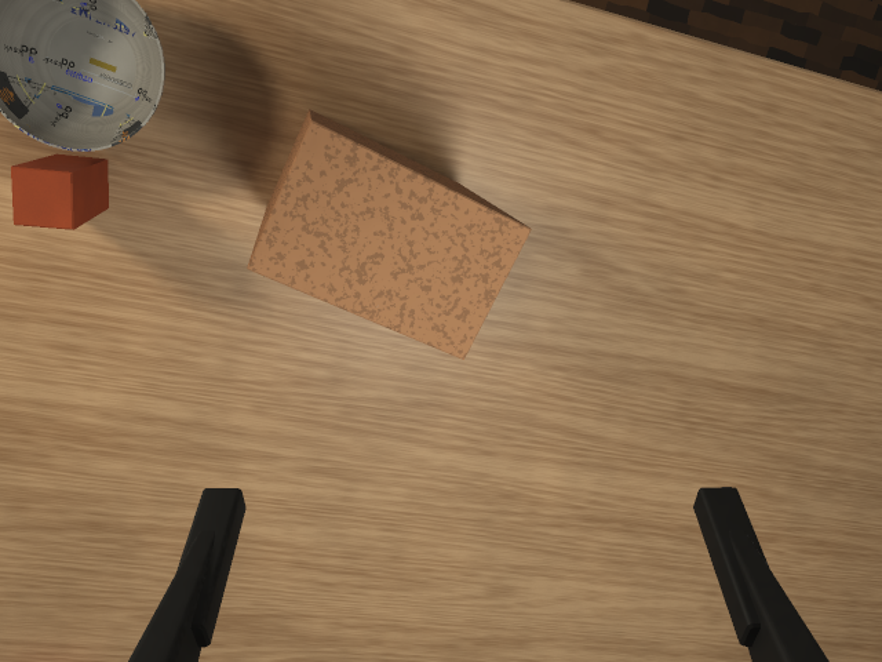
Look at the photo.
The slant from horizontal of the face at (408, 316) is 0°.
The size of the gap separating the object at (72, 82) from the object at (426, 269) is 7.7 centimetres.
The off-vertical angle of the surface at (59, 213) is 90°.
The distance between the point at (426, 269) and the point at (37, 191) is 21.8 centimetres.
